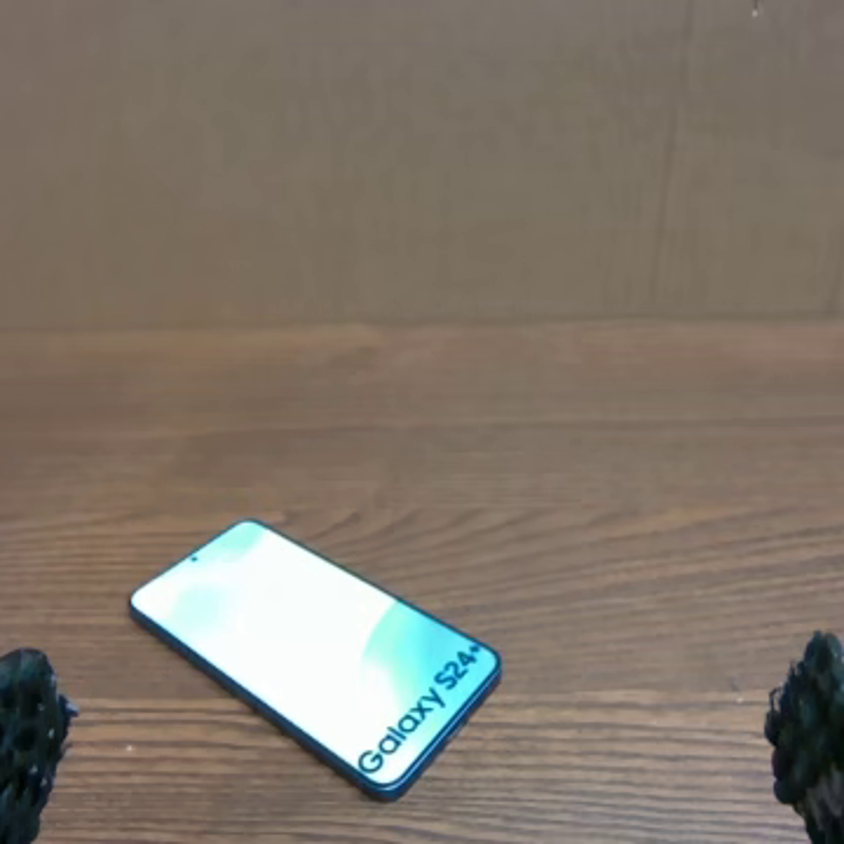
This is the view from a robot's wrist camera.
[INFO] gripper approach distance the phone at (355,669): 156 mm
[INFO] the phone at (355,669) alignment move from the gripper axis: 30 mm left and 147 mm down
